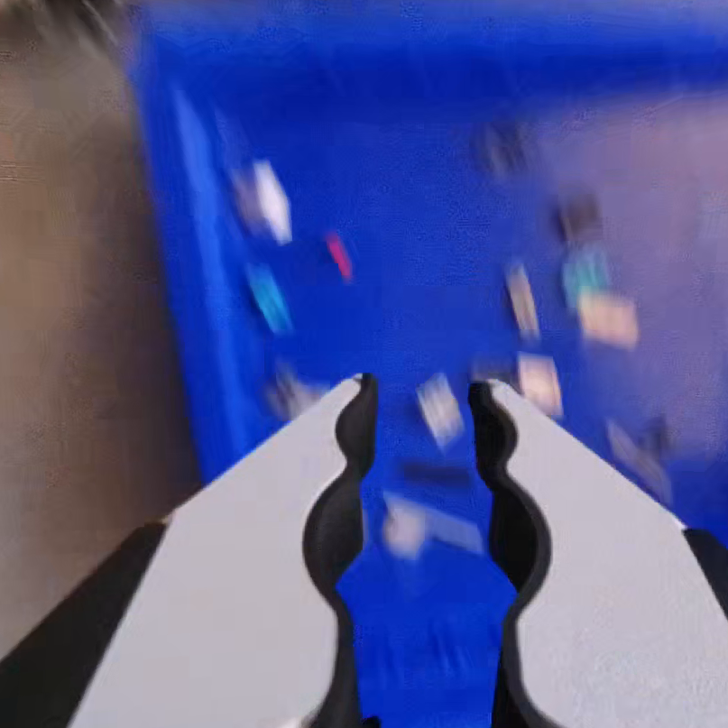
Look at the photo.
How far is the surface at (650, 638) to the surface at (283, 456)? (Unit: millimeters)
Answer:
It's about 58 millimeters.
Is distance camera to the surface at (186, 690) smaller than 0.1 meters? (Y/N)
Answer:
Y
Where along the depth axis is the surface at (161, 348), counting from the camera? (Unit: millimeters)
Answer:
The depth is 292 millimeters.
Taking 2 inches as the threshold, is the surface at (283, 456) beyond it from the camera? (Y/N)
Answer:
Y
